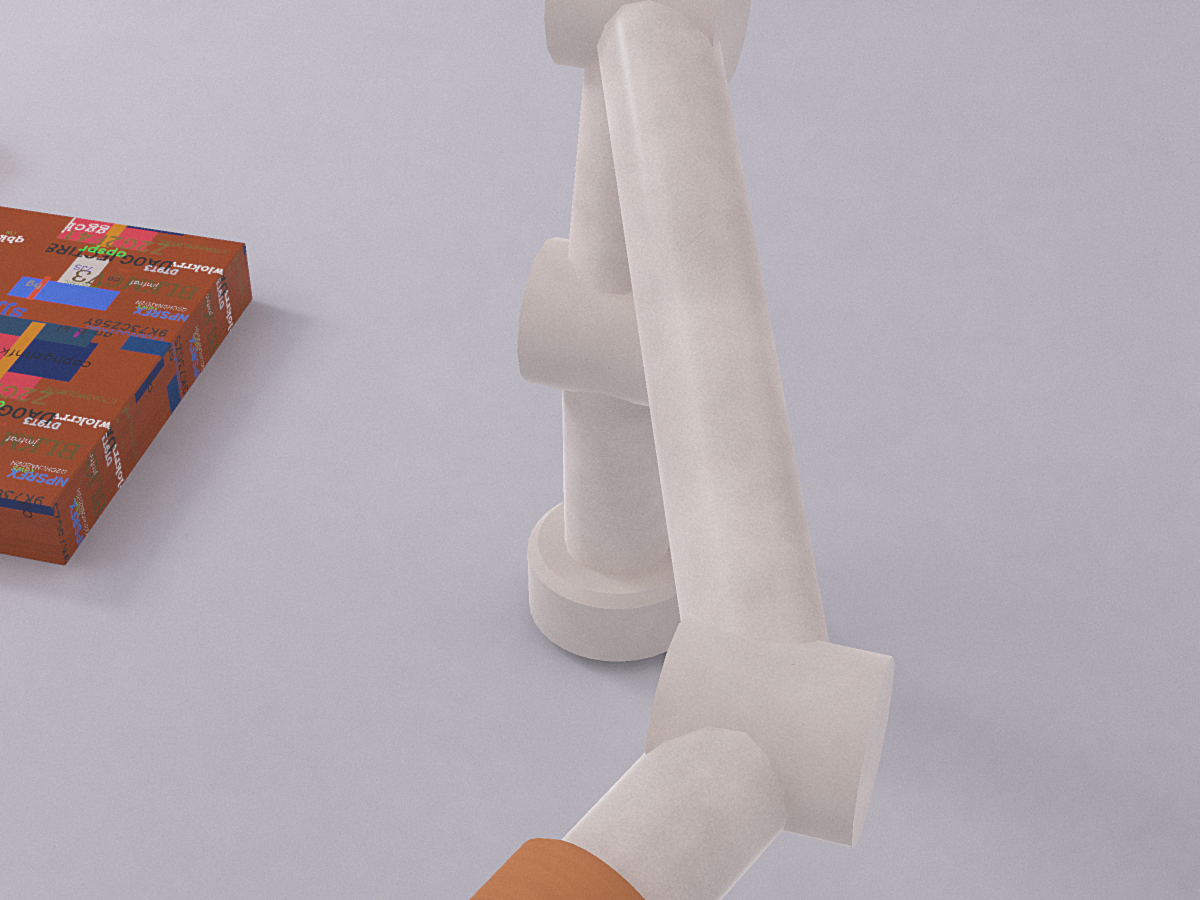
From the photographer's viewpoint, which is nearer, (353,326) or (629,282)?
(629,282)

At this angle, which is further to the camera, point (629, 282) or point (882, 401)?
point (882, 401)

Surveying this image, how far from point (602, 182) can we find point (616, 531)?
138 millimetres

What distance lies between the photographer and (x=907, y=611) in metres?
0.806

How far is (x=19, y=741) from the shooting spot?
2.473 feet

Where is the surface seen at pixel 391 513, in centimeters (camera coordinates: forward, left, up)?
(85.3, 8.6, -2.6)

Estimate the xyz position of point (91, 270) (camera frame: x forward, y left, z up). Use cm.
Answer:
(93.5, 23.0, 8.1)

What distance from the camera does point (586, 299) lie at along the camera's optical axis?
701 mm

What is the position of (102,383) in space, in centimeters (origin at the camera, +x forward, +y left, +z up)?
(86.9, 20.9, 2.8)

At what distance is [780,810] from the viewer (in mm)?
538

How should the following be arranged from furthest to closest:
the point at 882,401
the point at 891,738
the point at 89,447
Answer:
1. the point at 882,401
2. the point at 89,447
3. the point at 891,738

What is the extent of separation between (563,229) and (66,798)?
1.340 ft

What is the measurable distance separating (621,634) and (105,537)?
22.4 centimetres

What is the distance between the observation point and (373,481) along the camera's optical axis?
869 mm

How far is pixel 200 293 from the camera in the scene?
3.021 ft

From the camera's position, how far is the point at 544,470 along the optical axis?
87.5 centimetres

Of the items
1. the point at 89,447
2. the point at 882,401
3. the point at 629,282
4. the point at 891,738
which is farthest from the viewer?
the point at 882,401

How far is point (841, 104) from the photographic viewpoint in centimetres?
111.8

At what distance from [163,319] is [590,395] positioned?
265mm

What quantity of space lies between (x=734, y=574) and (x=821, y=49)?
66.4cm

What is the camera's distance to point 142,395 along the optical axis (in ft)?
2.861

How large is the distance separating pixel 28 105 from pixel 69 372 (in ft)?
0.987

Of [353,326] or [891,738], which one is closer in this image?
[891,738]
